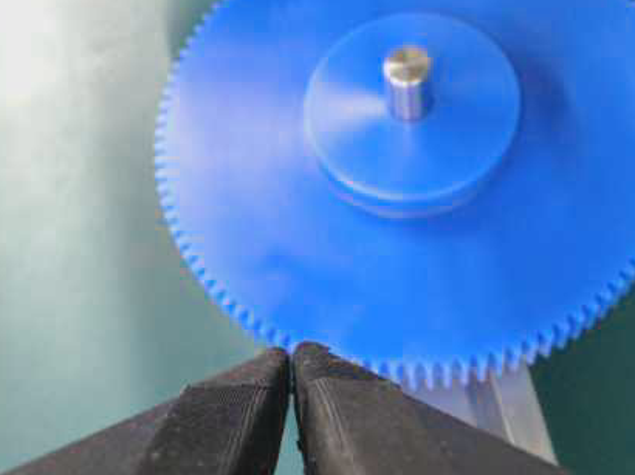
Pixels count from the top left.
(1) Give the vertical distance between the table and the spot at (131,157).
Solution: 0.000 m
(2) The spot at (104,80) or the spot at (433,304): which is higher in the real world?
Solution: the spot at (433,304)
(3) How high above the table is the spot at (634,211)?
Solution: 0.049 m
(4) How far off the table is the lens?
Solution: 0.302 m
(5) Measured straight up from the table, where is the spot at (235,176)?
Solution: 0.051 m
